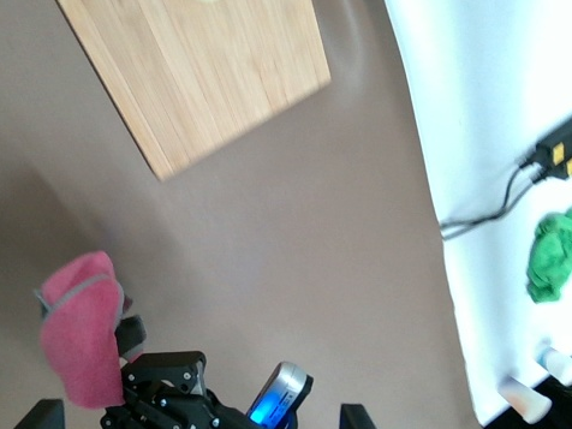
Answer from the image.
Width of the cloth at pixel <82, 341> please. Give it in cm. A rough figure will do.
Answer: The cloth at pixel <82, 341>: about 7 cm.
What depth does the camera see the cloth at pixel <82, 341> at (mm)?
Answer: The depth is 364 mm.
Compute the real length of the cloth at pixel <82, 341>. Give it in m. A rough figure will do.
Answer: 0.12 m, roughly.
